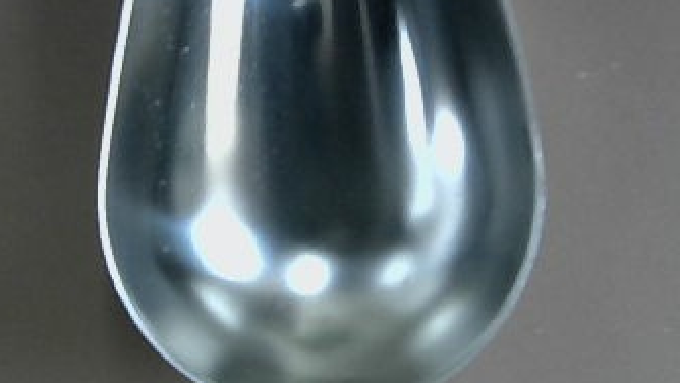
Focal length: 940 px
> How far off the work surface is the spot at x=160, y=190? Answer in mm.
44 millimeters
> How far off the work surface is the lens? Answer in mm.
272 millimeters
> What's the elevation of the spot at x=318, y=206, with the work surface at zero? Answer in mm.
53 millimeters
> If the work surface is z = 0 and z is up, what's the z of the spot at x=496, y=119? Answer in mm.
36 millimeters
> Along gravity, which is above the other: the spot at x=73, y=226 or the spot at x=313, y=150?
The spot at x=313, y=150
